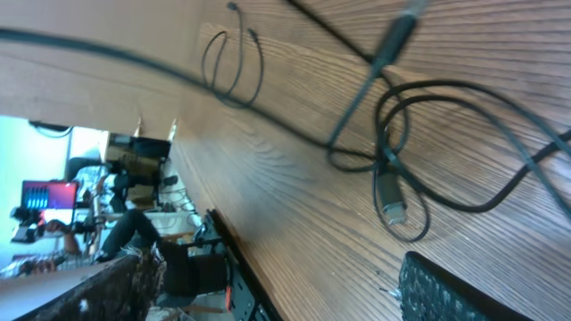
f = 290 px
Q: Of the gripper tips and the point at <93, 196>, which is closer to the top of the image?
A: The point at <93, 196>.
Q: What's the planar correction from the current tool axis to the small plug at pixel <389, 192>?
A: 11.0 centimetres right and 8.6 centimetres down.
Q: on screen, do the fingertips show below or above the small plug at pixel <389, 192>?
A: Below.
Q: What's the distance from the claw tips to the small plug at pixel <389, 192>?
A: 23.5 centimetres.
